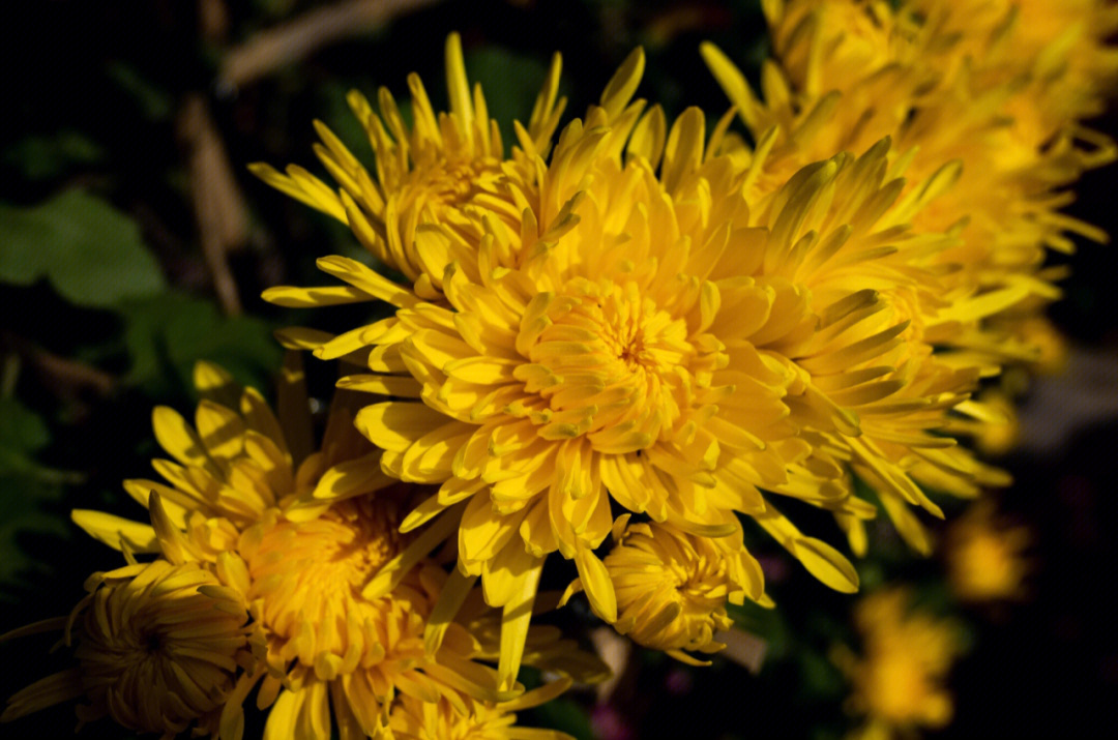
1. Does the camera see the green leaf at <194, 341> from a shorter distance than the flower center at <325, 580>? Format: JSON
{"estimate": false}
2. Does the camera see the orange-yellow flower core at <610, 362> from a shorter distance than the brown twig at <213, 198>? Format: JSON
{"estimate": true}
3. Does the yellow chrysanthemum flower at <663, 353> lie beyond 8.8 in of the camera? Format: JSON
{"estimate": false}
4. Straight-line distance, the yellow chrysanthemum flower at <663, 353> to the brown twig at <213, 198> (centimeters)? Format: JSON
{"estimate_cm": 10}
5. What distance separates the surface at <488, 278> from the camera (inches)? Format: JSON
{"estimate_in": 4}
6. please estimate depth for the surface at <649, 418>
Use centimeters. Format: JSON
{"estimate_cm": 10}
